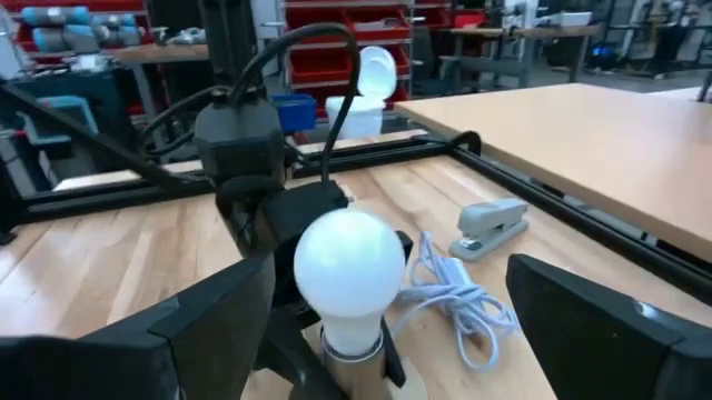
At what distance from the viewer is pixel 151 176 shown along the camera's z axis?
53.7 centimetres

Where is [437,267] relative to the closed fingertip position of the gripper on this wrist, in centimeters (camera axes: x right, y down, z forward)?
(6.7, 4.5, 23.2)

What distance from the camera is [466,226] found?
391mm

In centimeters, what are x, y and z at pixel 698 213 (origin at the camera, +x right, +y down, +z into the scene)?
(41.9, 1.7, 43.3)

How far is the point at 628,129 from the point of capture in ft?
2.424

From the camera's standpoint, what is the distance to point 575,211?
44.6 cm

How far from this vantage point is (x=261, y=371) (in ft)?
0.922

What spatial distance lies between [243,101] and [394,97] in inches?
116.95

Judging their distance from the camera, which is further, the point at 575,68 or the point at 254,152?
the point at 575,68

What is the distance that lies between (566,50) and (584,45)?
397mm

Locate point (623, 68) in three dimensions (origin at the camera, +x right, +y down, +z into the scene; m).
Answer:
(3.740, -1.846, 4.939)

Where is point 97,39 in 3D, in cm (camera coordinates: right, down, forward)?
(-137.8, -85.8, 188.2)

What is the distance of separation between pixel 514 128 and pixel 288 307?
27.60 inches

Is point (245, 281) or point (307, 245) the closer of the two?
point (245, 281)

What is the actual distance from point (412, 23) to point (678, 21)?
12.959 feet

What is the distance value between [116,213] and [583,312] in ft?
2.016

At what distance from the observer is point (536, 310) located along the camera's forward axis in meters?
0.089

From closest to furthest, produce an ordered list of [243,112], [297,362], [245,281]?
1. [245,281]
2. [297,362]
3. [243,112]

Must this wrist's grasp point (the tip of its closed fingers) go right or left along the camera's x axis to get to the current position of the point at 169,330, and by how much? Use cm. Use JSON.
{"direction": "left", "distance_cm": 4.1}

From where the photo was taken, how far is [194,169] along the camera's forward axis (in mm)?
637

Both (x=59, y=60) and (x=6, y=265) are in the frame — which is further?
(x=59, y=60)

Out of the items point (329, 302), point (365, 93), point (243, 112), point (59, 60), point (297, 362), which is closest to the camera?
point (329, 302)

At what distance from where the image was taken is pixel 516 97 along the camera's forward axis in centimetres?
106.2

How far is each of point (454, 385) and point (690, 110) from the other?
99.7cm

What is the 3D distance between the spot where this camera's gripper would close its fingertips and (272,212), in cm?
13.6

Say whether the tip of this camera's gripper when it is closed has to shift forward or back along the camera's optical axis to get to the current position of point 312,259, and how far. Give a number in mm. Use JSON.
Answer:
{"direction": "forward", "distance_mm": 68}

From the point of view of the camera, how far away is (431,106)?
1017mm
